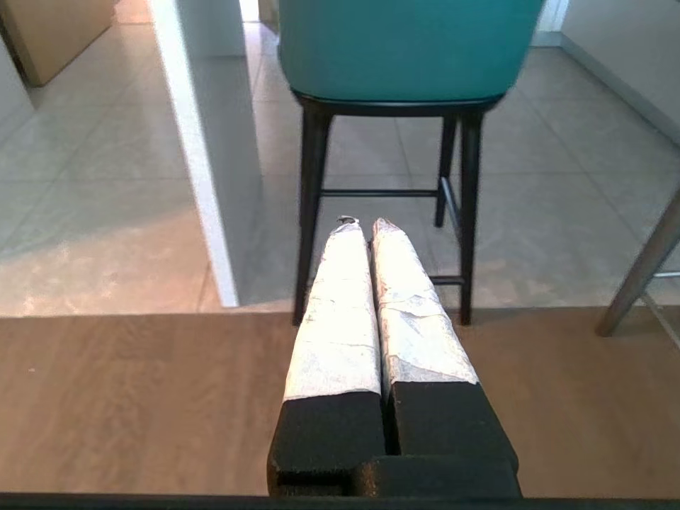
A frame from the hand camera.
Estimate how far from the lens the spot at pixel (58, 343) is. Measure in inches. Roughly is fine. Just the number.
41
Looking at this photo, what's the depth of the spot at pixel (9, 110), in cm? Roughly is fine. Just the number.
180
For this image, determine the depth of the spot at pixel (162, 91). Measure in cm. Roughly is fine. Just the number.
214
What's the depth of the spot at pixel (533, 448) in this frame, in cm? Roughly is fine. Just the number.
89
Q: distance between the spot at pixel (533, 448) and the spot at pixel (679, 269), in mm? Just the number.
735
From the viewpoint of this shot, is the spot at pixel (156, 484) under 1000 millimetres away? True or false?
true
